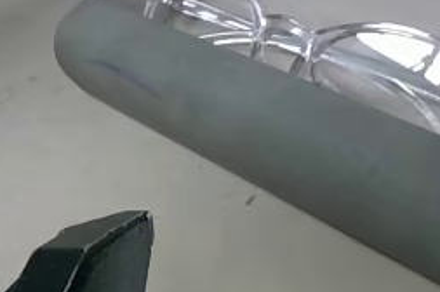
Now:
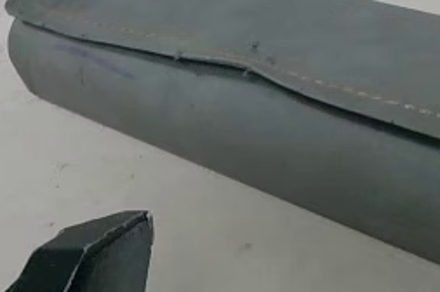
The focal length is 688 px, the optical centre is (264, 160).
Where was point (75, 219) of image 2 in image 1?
hidden
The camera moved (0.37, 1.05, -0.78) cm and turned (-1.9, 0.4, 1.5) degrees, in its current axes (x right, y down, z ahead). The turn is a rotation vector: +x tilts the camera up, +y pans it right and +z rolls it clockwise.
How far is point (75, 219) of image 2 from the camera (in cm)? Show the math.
Match in image 1: hidden, so can't triangulate
Estimated depth ≈ 16.5 cm
